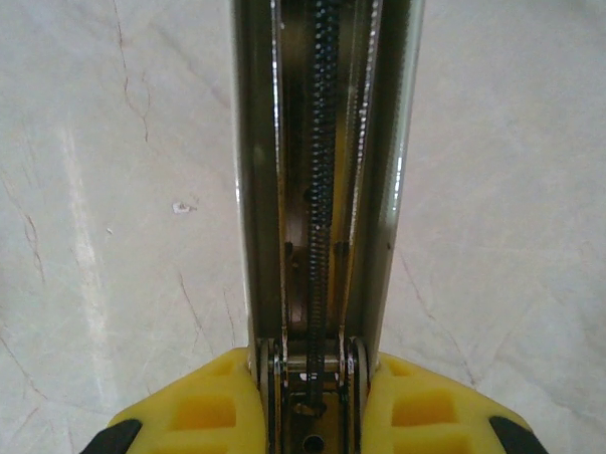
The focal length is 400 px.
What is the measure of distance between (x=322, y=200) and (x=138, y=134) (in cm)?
14.9

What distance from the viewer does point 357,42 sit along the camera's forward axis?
66 mm

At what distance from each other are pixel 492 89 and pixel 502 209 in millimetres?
61

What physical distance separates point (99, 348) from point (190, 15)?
0.167 meters

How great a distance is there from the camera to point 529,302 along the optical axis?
19.0 cm

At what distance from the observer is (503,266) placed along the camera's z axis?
0.191m

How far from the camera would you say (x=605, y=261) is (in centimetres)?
19.4

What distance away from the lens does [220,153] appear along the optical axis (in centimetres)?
19.0

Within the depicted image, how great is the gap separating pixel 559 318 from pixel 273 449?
0.559 ft

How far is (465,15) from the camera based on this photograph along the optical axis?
204 mm

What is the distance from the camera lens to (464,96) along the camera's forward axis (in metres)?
0.199

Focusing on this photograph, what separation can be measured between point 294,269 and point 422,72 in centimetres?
15.9

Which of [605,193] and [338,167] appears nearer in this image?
[338,167]

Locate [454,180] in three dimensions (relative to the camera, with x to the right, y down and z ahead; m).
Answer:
(0.074, -0.023, 0.195)

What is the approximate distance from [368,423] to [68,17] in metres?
0.227

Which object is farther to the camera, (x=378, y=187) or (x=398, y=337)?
(x=398, y=337)

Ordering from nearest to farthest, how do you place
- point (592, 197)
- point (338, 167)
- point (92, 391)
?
point (338, 167) < point (92, 391) < point (592, 197)

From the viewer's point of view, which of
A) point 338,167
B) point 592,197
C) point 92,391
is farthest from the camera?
point 592,197

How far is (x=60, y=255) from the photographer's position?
0.594 ft

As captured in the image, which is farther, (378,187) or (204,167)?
(204,167)

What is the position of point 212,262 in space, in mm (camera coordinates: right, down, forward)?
(-42, 17, 184)

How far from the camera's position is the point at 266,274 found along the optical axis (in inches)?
3.13

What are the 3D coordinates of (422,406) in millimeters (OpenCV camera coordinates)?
(21, 31, 69)
